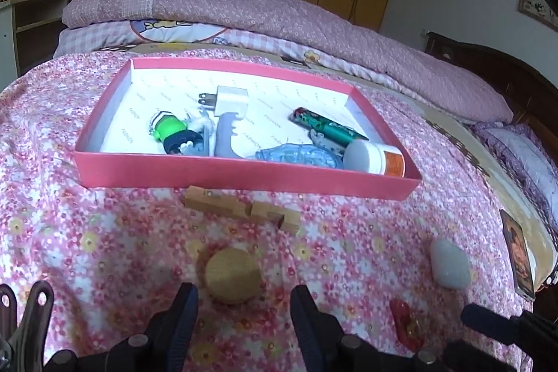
Q1. Does the wooden knob have a width above 3 inches? Return a boolean.
A1. False

Q2. In the image, should the wooden knob move up or down to reach the pink tray at pixel x=244, y=178?
A2. Up

